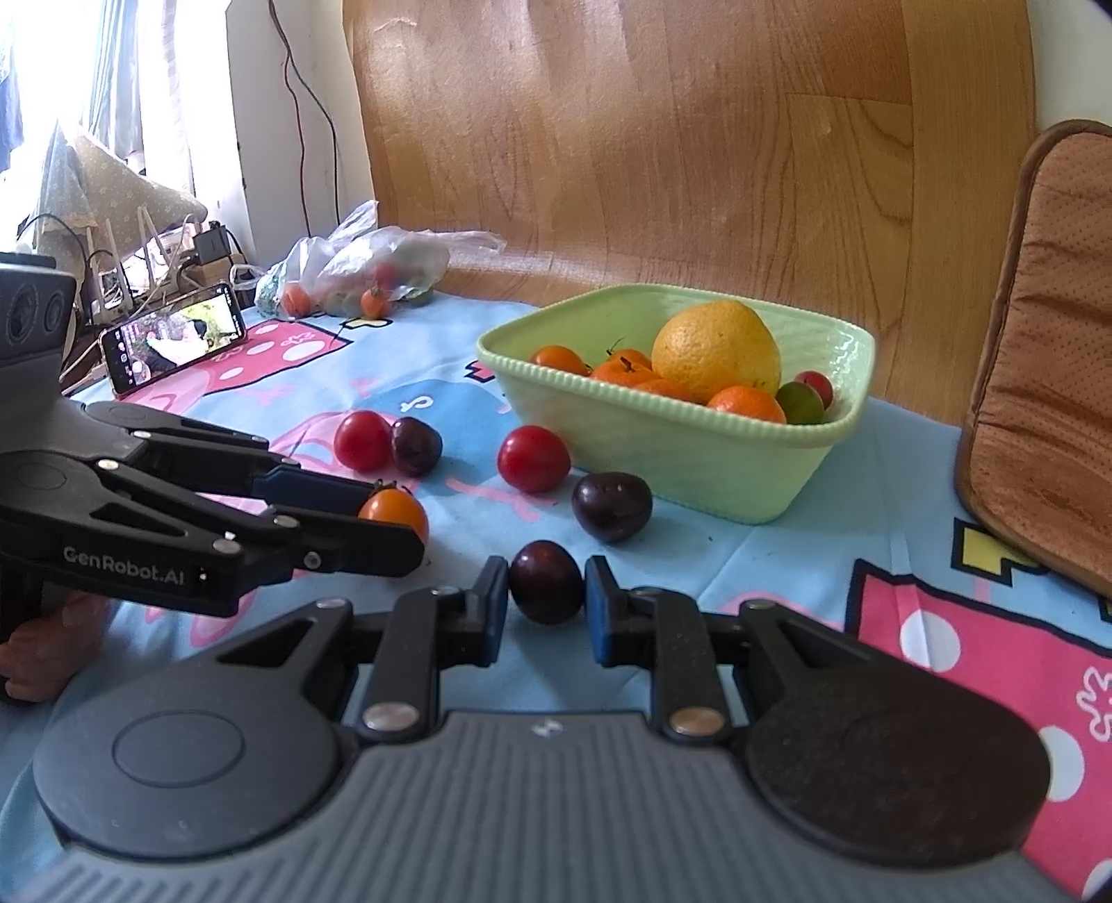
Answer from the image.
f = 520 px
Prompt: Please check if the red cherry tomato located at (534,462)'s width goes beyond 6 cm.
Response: no

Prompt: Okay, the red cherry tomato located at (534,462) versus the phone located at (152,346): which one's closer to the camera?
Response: red cherry tomato

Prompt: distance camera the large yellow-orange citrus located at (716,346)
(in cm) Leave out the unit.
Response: 21.6

